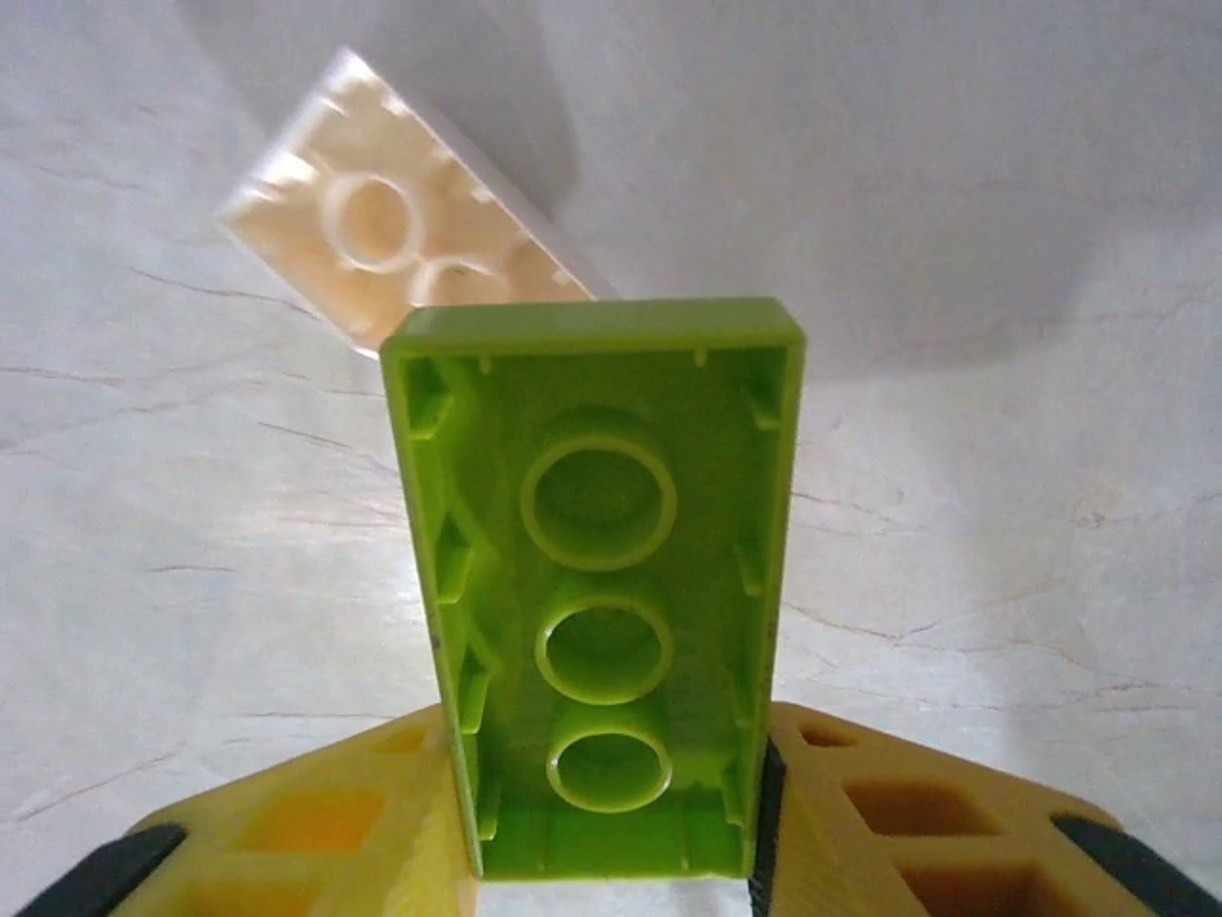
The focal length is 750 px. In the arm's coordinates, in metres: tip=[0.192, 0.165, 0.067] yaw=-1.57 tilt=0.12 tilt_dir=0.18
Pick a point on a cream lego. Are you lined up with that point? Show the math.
Cream lego: at (382, 230)
Going straight down, the gripper lands at: (614, 743)
Error right in the picture ≈ -0.033 m
Error up in the picture ≈ 0.060 m
Picture right, in the arm's axes = (cos(yaw), sin(yaw)) = (cos(-1.57), sin(-1.57)) = (0.001, -1.000)
Picture up, in the arm's axes = (-sin(yaw), cos(yaw)) = (1.000, 0.001)
Move = error right · picture right + error up · picture up = -0.033 · (0.001, -1.000) + 0.060 · (1.000, 0.001) = (0.060, 0.033) m
Target = tip + move = (0.192, 0.165) + (0.060, 0.033) = (0.252, 0.198) m
Length of the move = √(0.060² + 0.033²) = 0.068 m
Lined up (within 0.02 m)? 0.068 ≥ 0.02, so no
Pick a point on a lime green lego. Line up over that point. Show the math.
Lime green lego: at (602, 593)
Going straight down, the gripper lands at: (614, 743)
Error right in the picture ≈ -0.001 m
Error up in the picture ≈ 0.028 m
Picture right, in the arm's axes = (cos(yaw), sin(yaw)) = (cos(-1.57), sin(-1.57)) = (0.001, -1.000)
Picture up, in the arm's axes = (-sin(yaw), cos(yaw)) = (1.000, 0.001)
Move = error right · picture right + error up · picture up = -0.001 · (0.001, -1.000) + 0.028 · (1.000, 0.001) = (0.028, 0.001) m
Target = tip + move = (0.192, 0.165) + (0.028, 0.001) = (0.220, 0.166) m
Length of the move = √(0.028² + 0.001²) = 0.028 m
Lined up before moving (within 0.02 m)? 0.028 ≥ 0.02, so no
